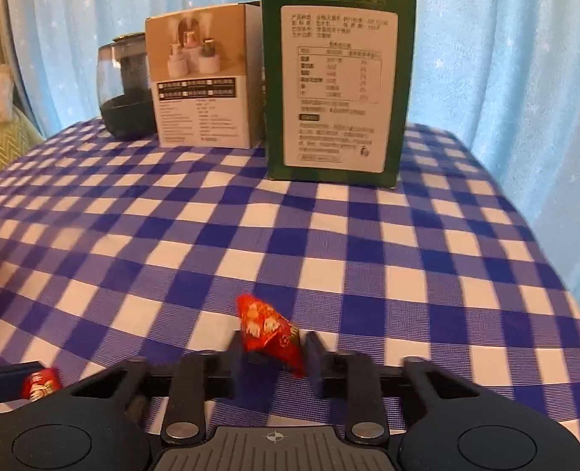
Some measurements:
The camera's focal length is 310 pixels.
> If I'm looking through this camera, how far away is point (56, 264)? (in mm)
about 210 mm
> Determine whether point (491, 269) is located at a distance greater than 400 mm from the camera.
no
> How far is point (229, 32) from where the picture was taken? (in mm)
about 290 mm
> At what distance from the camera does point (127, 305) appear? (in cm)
about 18.2 cm
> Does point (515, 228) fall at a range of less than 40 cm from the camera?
yes
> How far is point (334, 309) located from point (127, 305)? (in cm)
about 13.2 cm
